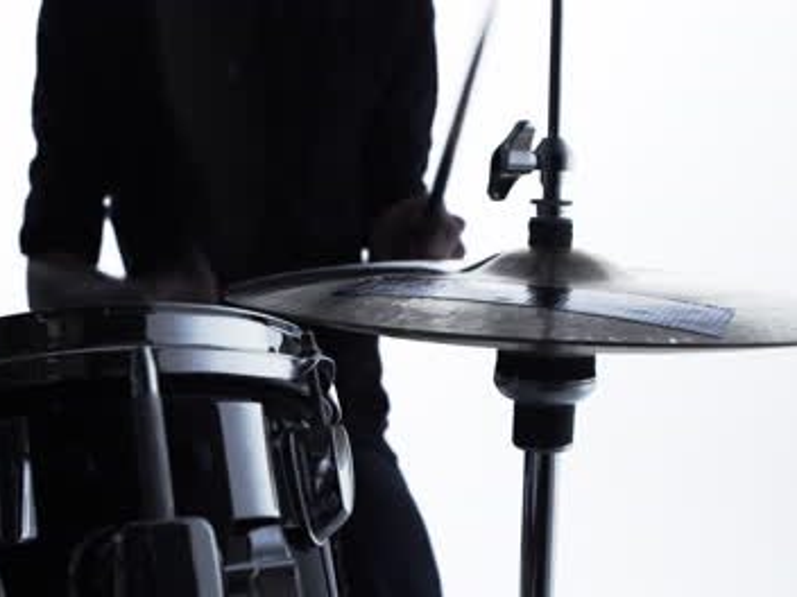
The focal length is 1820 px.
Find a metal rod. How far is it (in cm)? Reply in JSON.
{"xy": [152, 442], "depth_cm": 85.6}
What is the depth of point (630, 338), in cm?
87.7
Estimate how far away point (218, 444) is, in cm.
90.5
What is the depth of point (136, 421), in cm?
86.1
